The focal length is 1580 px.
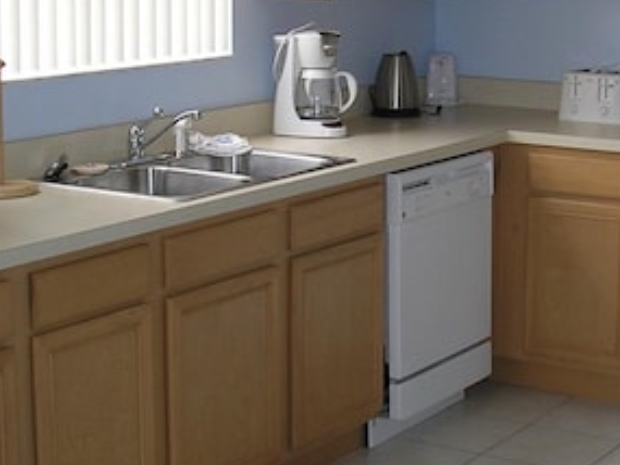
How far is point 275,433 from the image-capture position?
434 cm

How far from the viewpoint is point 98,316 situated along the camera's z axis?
368 cm

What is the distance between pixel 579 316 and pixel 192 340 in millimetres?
1731

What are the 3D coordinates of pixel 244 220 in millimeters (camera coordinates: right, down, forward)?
(-167, -31, 4098)

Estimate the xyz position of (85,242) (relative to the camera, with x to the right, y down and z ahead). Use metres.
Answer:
(-0.49, 0.02, 3.57)

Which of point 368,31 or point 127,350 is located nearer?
point 127,350

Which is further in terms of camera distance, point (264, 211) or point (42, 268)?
point (264, 211)

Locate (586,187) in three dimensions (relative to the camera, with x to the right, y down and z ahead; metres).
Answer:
(0.91, -0.15, 5.12)

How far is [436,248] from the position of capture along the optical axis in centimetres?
494

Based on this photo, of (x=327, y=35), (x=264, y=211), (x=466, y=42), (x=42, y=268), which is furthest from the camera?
(x=466, y=42)

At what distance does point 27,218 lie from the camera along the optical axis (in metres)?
3.70

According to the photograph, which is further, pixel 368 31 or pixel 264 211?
pixel 368 31

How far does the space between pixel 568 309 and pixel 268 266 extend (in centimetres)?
142

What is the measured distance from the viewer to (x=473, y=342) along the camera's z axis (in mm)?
5215

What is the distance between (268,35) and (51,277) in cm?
180

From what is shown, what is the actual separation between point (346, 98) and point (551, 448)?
4.33 ft

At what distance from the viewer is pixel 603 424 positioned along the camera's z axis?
5040mm

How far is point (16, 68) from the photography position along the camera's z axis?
420cm

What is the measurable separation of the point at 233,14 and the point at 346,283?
98 cm

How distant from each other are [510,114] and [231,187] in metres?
1.77

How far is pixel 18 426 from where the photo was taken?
11.5ft

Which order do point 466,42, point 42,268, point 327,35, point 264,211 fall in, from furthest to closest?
point 466,42 > point 327,35 > point 264,211 > point 42,268

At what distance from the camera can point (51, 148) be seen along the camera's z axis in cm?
430
